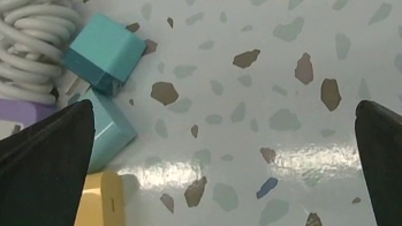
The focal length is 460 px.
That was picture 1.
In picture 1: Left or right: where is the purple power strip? left
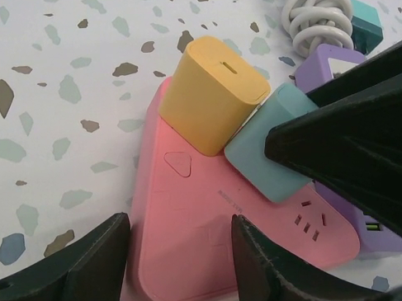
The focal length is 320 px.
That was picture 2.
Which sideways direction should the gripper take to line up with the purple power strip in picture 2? right
